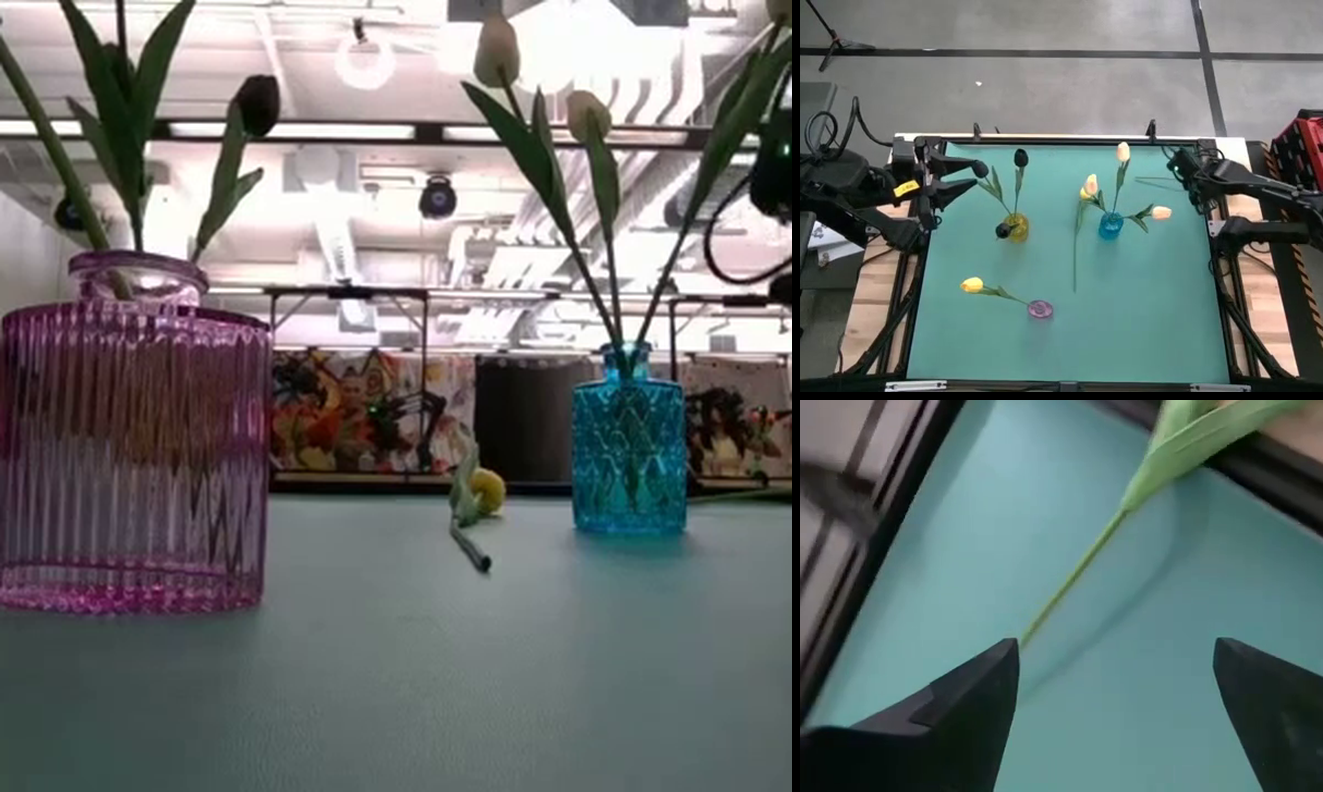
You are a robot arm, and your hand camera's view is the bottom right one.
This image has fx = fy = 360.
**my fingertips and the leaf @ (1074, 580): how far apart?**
Measured at the fingertips, my distance to the leaf @ (1074, 580) is 4.5 inches.

